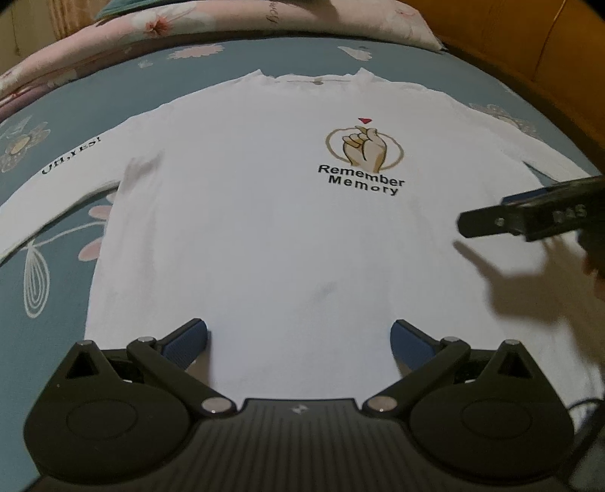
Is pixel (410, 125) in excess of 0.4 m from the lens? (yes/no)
no
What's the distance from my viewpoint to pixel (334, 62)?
0.462 m
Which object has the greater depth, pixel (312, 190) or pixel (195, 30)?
pixel (195, 30)
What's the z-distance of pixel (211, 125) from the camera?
0.285 m
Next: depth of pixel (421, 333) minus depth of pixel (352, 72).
-0.311 m
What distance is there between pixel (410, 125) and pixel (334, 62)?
0.283 m
